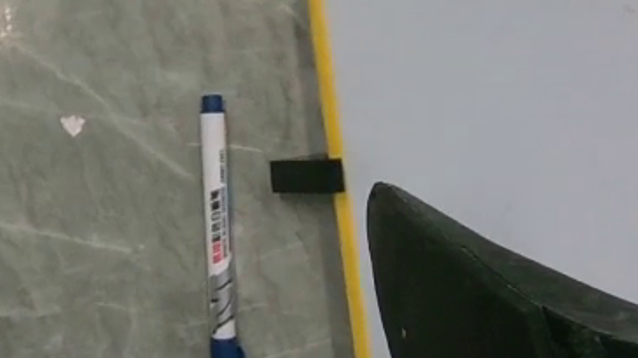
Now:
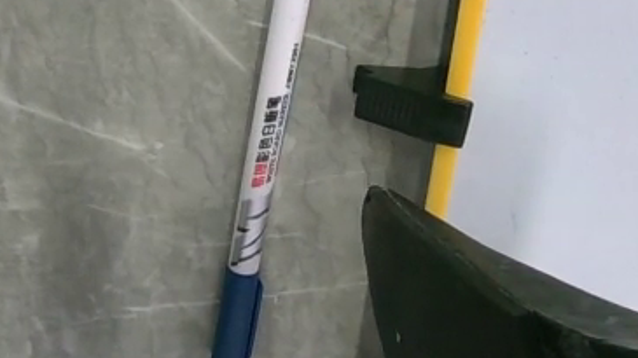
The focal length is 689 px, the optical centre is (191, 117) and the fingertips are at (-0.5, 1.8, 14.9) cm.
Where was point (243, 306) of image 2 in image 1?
out of view
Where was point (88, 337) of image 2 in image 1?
out of view
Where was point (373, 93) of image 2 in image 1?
[280, 170]
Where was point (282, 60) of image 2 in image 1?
[213, 162]
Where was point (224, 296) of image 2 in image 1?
out of view
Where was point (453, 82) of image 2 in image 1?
[331, 150]
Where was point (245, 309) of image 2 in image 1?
out of view
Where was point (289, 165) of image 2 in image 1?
[242, 246]
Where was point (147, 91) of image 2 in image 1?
[126, 206]
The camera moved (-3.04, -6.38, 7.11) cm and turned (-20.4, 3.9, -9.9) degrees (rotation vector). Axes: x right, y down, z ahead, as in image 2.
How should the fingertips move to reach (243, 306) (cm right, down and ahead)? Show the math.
Same point in image 1: out of view, so can't triangulate
Depth ~ 22.9 cm
Right of the camera = (x - centre x) * depth / focal length = (243 - 191) * 22.9 / 689 = 1.7 cm
Down from the camera = (y - centre y) * depth / focal length = (306 - 117) * 22.9 / 689 = 6.3 cm
Offset = (right, down, depth) - fingertips = (1.7, 6.3, 22.9) - (-0.5, 1.8, 14.9) = (2.2, 4.5, 8.0) cm
If I closed now, would that point be between the fingertips? no
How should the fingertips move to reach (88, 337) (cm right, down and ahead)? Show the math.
Same point in image 1: out of view, so can't triangulate
Depth ~ 23.8 cm
Right of the camera = (x - centre x) * depth / focal length = (88 - 191) * 23.8 / 689 = -3.6 cm
Down from the camera = (y - centre y) * depth / focal length = (337 - 117) * 23.8 / 689 = 7.6 cm
Offset = (right, down, depth) - fingertips = (-3.6, 7.6, 23.8) - (-0.5, 1.8, 14.9) = (-3.1, 5.8, 8.9) cm
If I closed now, would that point be between the fingertips? no
